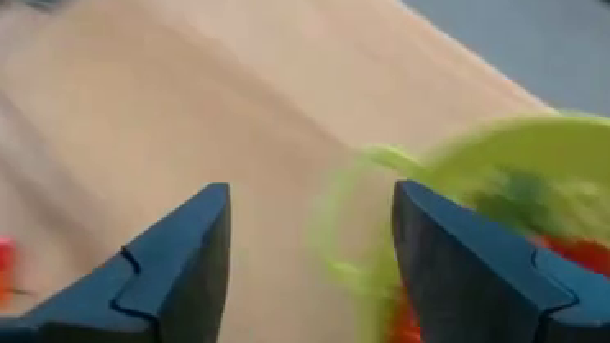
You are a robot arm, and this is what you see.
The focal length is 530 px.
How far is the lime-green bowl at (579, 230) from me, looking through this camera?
Roughly 23.6 cm.
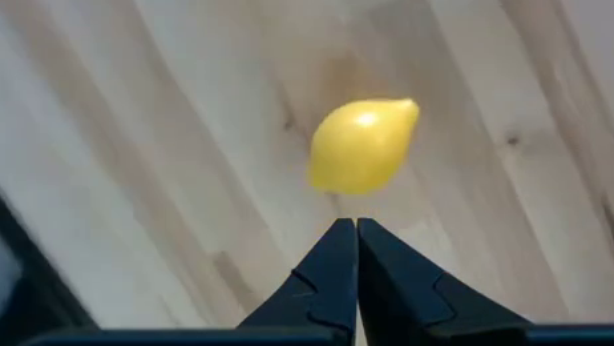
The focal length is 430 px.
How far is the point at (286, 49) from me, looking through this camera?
Roughly 22.6 cm.
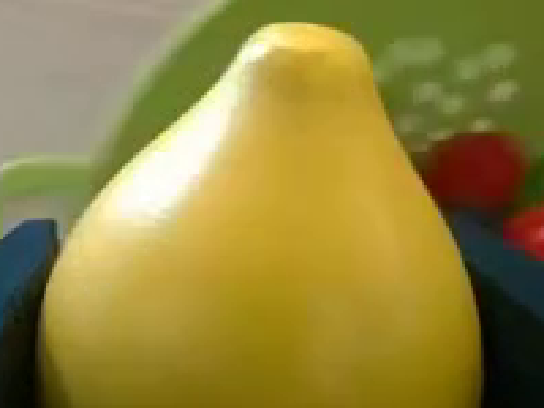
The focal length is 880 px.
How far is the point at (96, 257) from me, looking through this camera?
Roughly 8.3 cm.
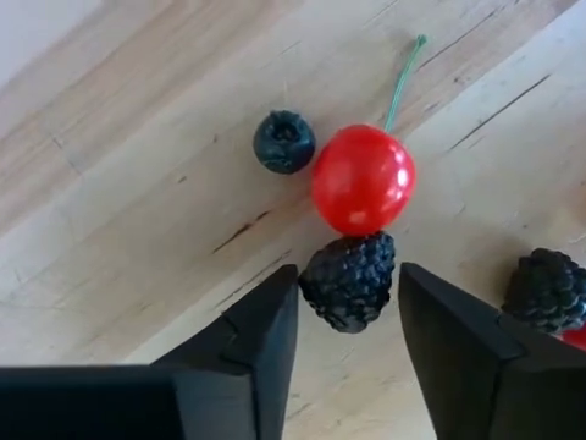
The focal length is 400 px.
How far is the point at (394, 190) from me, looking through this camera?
Roughly 9.0 cm.
